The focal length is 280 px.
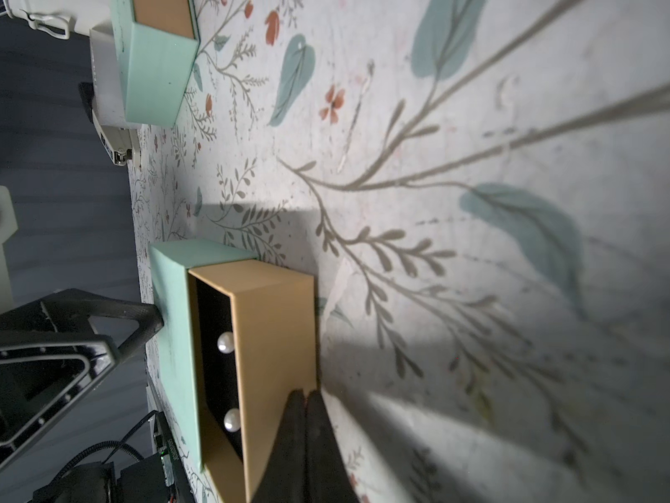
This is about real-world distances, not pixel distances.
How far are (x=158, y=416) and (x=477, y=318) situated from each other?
557 mm

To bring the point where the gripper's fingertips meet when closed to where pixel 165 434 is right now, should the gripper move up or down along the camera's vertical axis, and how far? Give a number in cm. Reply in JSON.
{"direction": "down", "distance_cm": 20.9}

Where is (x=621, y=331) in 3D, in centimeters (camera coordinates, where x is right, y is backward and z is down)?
(4.4, -4.8, 1.1)

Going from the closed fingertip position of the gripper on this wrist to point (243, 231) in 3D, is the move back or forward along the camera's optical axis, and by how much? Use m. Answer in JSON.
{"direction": "forward", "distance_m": 0.050}

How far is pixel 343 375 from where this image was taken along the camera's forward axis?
0.098m

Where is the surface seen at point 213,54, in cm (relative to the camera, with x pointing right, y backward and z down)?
(-6.9, -15.1, -10.4)

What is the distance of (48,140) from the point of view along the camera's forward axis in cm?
47.6

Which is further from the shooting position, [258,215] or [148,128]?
[148,128]

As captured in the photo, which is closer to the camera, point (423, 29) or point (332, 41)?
point (423, 29)

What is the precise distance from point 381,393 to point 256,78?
125 mm

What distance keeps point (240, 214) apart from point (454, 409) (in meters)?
0.123

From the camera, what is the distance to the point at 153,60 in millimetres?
165

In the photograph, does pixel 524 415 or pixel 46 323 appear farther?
pixel 46 323

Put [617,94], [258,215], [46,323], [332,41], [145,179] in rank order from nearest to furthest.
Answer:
[617,94], [332,41], [258,215], [46,323], [145,179]

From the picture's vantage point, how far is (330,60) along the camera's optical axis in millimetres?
86

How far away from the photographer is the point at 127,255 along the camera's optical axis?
57.3 cm

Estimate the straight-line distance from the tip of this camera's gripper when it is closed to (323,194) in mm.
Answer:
68

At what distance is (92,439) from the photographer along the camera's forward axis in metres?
0.566

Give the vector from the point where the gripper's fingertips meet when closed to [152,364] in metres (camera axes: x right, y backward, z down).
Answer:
(-0.330, -0.399, 0.146)

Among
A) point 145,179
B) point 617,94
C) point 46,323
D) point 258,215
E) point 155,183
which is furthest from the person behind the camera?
point 145,179

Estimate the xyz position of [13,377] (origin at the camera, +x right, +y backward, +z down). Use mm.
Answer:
(-165, -130, 61)

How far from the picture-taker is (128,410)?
60.9cm

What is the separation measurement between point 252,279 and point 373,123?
5.9 centimetres

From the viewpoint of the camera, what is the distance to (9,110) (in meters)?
0.438

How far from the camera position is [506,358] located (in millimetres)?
61

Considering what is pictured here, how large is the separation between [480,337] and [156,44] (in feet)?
0.689

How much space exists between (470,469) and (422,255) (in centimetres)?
4.7
